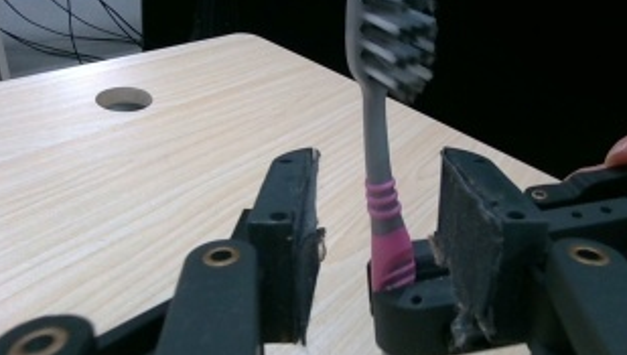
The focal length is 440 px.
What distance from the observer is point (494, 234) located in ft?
0.234

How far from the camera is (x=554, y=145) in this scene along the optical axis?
964mm

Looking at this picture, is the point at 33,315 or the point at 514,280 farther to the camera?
the point at 33,315

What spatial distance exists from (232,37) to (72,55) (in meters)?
1.434

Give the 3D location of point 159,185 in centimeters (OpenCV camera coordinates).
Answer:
(-11.6, 0.6, 34.3)

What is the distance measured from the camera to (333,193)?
36.5 centimetres

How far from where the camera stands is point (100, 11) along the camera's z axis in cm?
175.4

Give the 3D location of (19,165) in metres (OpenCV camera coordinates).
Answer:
(-0.216, -0.010, 0.337)

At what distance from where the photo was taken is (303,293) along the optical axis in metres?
0.085

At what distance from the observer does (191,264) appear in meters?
0.071

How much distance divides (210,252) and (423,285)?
0.067 meters

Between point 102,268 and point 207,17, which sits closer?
point 102,268

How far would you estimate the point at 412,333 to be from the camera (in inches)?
4.49

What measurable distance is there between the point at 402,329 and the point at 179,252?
0.211 m

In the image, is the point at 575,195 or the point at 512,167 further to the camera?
the point at 512,167

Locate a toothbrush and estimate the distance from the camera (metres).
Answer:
[388, 21], 0.090 metres

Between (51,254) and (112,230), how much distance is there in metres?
0.037

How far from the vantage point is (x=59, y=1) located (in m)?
1.737
